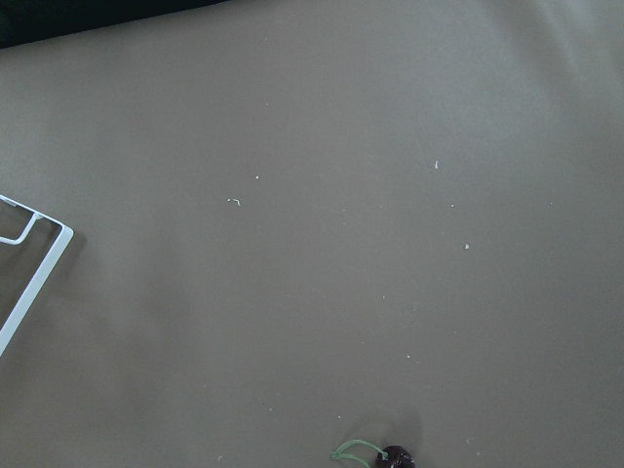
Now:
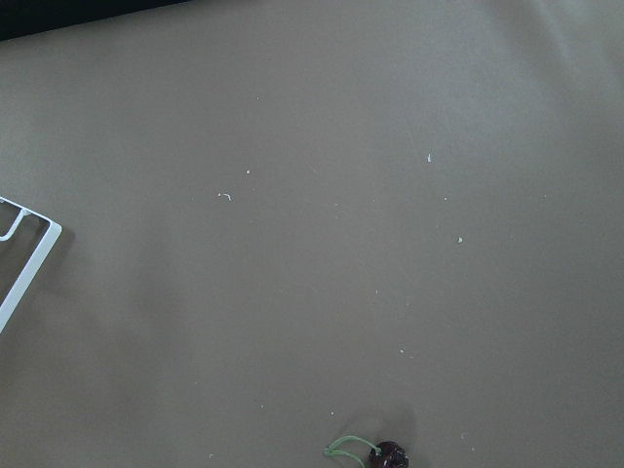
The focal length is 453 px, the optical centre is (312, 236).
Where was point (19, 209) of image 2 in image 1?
[31, 213]
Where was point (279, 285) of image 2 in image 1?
[287, 290]
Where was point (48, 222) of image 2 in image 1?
[60, 226]
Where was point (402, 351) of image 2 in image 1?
[408, 357]
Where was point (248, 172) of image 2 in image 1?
[256, 177]
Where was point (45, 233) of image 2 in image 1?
[57, 237]
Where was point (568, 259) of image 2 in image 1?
[574, 267]
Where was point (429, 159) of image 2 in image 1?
[436, 166]
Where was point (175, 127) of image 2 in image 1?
[184, 132]
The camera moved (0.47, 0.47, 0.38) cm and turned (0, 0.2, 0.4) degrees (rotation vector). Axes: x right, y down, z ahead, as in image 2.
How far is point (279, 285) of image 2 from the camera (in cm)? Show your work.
Match in image 1: (287, 290)
Lens distortion: small
With the camera's turn undone = (287, 290) rotated by (0, -0.2, -0.4) degrees = (286, 290)
Shift in x = 286 - 279 = 7 px, too small to triangulate
Estimated depth ~ 33.9 cm
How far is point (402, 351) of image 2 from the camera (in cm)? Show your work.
Match in image 1: (408, 357)
Lens distortion: small
With the camera's turn undone = (408, 357) rotated by (0, -0.2, -0.4) degrees = (407, 356)
Shift in x = 407 - 402 = 5 px, too small to triangulate
Estimated depth ~ 32.7 cm
